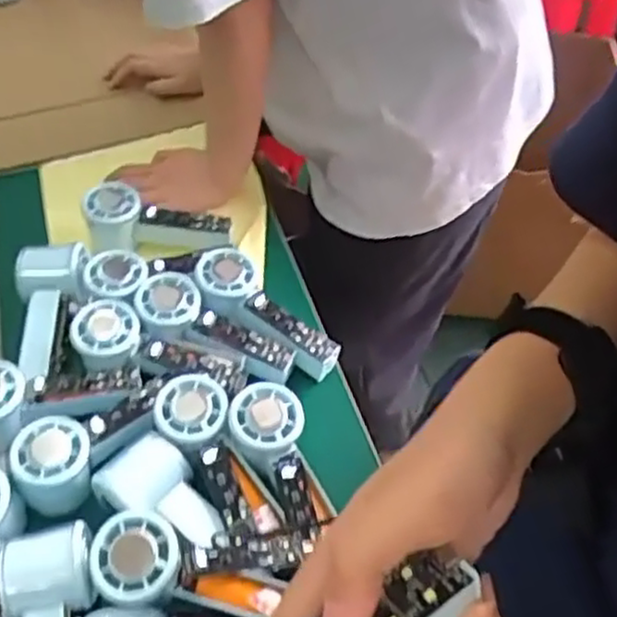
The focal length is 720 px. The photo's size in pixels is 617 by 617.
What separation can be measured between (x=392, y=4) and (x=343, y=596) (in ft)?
1.696

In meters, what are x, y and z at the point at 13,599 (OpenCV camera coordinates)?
(-0.204, 0.201, 0.492)

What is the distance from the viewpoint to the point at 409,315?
1.012 m

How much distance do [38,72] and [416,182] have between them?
85.4 centimetres

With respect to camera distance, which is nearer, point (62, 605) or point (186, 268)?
point (62, 605)

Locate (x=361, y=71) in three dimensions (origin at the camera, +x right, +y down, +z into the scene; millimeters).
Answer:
(49, -217, 654)

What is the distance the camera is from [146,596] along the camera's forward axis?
0.464 m

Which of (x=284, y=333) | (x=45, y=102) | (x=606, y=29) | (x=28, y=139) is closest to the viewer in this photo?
(x=284, y=333)

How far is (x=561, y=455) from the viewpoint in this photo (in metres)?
0.331

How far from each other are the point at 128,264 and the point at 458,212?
0.369m

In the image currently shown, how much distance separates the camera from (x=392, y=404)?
1121 mm

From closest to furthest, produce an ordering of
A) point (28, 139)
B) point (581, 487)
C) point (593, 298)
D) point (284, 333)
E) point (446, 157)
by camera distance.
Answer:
point (581, 487), point (593, 298), point (284, 333), point (446, 157), point (28, 139)

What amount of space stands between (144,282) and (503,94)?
1.333 ft

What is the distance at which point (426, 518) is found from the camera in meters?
0.238

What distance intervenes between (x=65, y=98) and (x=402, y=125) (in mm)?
893

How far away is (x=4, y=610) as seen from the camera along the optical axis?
0.489m

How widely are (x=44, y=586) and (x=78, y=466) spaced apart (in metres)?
0.084

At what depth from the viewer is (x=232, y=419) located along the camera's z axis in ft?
1.827

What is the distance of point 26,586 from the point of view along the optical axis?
0.496 meters

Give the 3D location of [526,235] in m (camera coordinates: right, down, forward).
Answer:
(0.410, -0.138, 1.365)

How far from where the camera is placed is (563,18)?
1.656 metres

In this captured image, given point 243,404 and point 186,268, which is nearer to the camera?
point 243,404

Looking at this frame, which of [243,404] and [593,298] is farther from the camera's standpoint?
[243,404]
